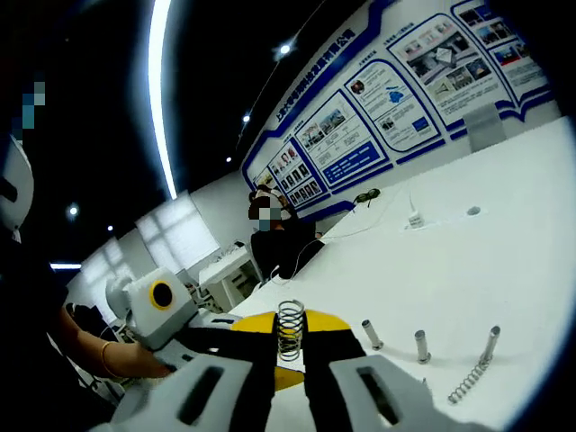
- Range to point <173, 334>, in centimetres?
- 13.0 cm
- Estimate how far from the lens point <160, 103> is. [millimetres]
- 1273 mm
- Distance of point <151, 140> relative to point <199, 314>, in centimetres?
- 328.1 cm
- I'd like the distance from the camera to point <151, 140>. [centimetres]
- 221.4 cm
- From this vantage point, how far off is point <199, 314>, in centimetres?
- 17.2 cm
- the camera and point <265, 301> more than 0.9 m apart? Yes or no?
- no
